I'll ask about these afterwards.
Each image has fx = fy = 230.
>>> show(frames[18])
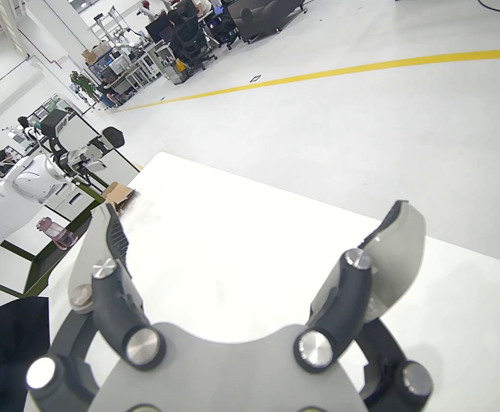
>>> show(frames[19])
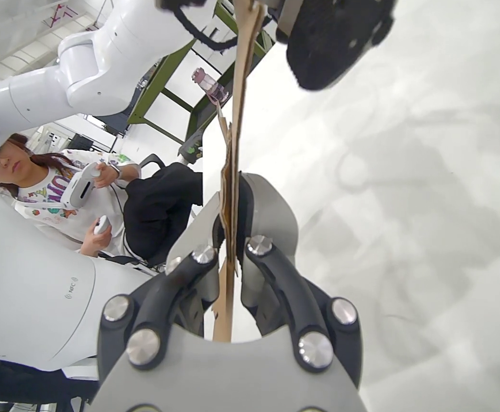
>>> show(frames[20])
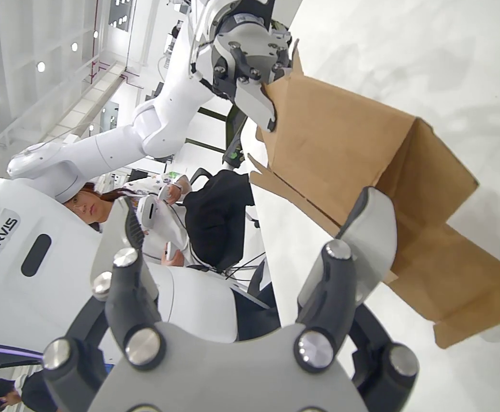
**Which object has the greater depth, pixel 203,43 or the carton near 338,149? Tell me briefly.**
pixel 203,43

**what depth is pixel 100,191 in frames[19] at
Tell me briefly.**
It's about 870mm away.

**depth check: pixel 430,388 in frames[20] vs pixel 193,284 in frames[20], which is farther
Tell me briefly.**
Pixel 193,284 in frames[20], it's more distant.

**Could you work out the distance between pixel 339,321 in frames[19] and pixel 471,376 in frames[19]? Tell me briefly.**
Estimated: 184mm.

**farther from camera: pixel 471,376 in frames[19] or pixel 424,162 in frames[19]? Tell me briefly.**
Pixel 424,162 in frames[19] is the farther one.

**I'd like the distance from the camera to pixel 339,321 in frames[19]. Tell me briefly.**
About 69mm from the camera.

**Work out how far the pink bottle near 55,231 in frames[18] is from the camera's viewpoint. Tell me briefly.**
About 914mm.

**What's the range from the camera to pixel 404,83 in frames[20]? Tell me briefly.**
Depth: 258mm.

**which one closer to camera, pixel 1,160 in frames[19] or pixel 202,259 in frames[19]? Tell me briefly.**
Going with pixel 202,259 in frames[19].

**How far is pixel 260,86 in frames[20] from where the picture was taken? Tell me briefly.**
Approximately 182mm.

